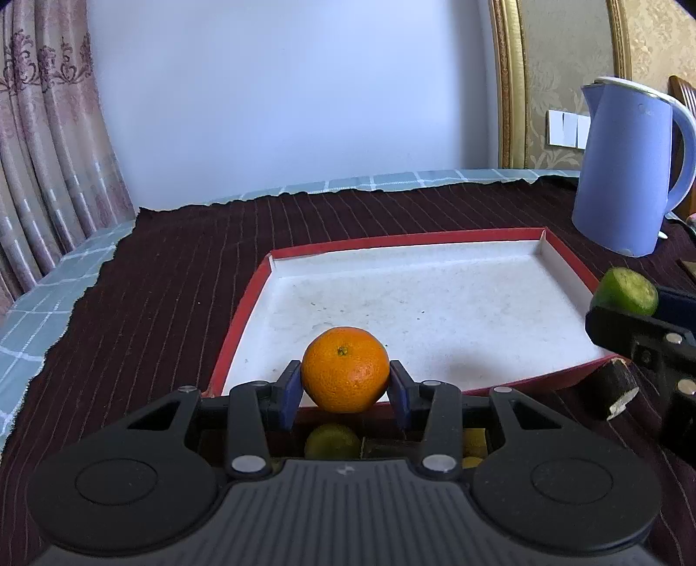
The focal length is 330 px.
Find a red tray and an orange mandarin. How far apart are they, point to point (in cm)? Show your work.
Red tray: pixel (244, 325), depth ≈ 26.2 cm
Orange mandarin: pixel (345, 369), depth ≈ 12.7 cm
Difference in the image plane ≈ 8.4 cm
Depth difference = 26.2 - 12.7 = 13.5 cm
Straight-line distance = sqrt(difference in the image plane^2 + depth difference^2) = sqrt(8.4^2 + 13.5^2) = 15.9 cm
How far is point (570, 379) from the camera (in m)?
0.180
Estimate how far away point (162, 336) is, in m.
0.297
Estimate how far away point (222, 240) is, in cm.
46.0
